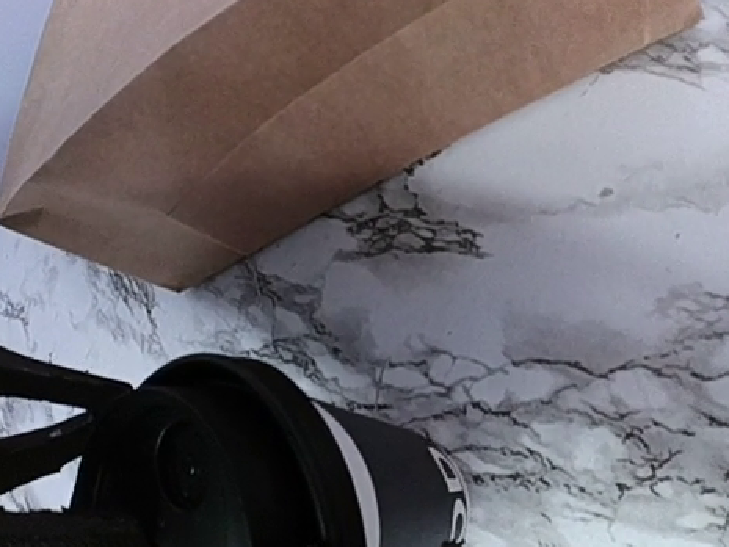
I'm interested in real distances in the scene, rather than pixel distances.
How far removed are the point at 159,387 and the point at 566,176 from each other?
17.4 centimetres

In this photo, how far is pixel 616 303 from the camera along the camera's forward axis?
7.29 inches

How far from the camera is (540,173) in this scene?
21.6 cm

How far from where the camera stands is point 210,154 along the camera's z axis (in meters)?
0.213

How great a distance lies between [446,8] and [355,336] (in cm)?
14.2

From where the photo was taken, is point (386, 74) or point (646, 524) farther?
point (386, 74)

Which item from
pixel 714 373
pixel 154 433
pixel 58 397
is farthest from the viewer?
pixel 714 373

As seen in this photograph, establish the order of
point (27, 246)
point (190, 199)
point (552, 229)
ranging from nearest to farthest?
point (552, 229), point (190, 199), point (27, 246)

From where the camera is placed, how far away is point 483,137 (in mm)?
235

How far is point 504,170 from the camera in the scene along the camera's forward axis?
225 millimetres

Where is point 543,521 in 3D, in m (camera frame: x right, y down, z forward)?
(0.064, 0.089, 0.174)

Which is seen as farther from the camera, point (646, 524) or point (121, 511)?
point (646, 524)

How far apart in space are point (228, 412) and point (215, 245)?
17.1 cm

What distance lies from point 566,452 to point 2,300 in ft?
1.696

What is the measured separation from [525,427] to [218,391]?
123 mm

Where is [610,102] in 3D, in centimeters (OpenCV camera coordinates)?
(10.5, -7.4, 20.9)

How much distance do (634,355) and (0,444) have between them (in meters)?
0.218

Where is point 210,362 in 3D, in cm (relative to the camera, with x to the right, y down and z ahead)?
(-3.4, 2.0, 11.7)

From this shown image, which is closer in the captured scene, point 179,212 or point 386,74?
point 386,74

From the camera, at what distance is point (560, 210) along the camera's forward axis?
8.15 inches

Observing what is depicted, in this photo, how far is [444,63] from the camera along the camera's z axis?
0.207m

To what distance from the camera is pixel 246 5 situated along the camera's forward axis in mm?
154

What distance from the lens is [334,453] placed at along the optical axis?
10.5 cm
